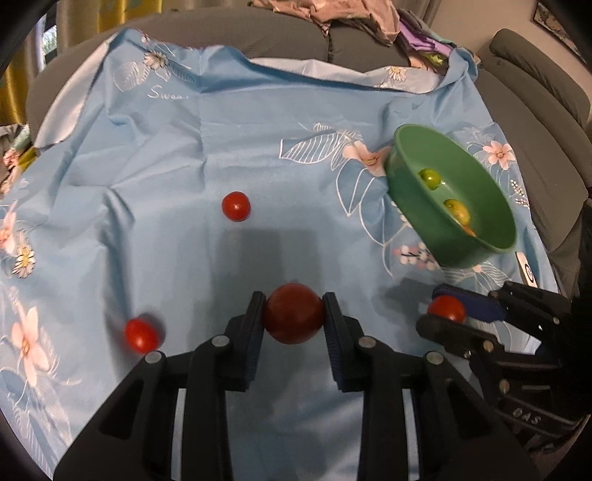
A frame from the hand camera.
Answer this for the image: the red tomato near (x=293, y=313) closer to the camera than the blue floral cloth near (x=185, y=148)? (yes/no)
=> yes
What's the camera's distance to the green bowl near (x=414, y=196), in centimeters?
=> about 19.2 cm
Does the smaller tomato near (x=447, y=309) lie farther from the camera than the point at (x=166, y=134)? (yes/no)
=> no
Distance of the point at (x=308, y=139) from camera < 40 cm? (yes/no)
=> yes
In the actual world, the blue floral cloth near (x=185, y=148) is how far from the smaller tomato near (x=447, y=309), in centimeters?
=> about 28.2 cm
